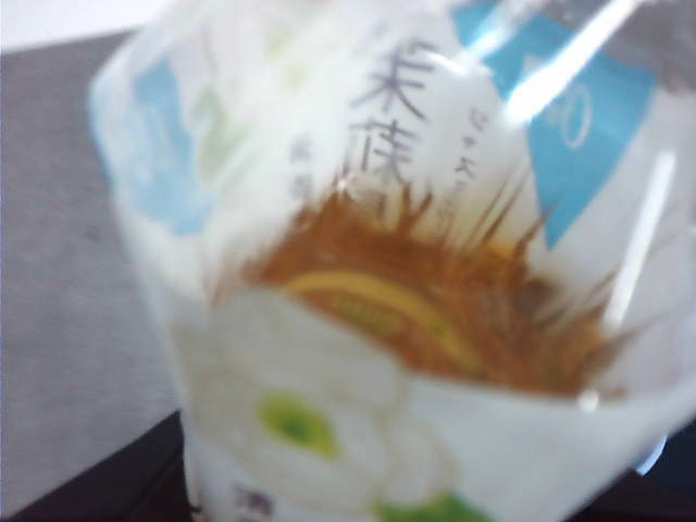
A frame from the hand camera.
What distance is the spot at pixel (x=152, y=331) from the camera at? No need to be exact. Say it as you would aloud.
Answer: Thirty-six centimetres
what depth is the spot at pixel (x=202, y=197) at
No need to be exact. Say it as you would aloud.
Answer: Twenty-four centimetres
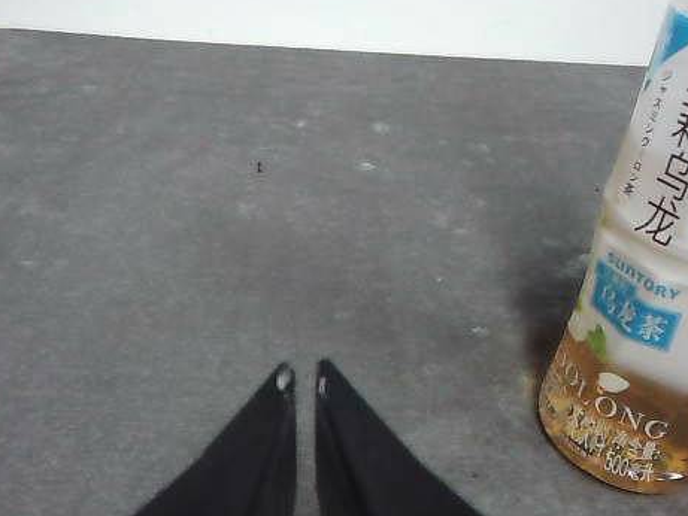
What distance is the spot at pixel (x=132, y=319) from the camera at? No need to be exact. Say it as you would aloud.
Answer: Thirty-three centimetres
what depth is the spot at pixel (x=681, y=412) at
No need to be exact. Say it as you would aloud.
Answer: Twenty-five centimetres
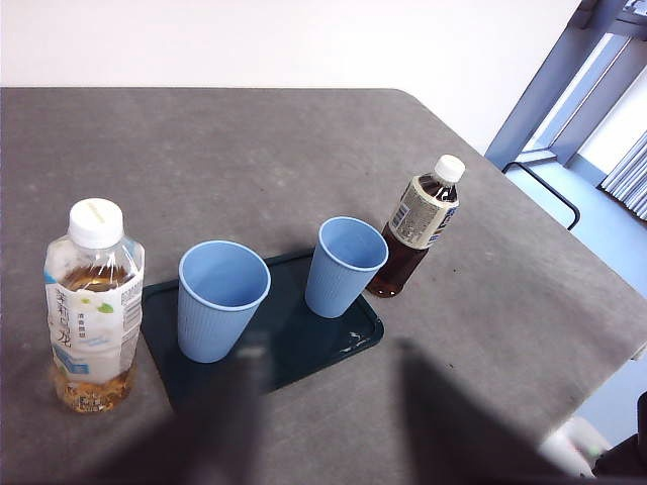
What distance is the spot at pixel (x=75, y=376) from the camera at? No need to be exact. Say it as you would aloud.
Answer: Thirty-seven centimetres
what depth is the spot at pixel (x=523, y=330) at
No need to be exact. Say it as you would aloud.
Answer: Sixty-nine centimetres
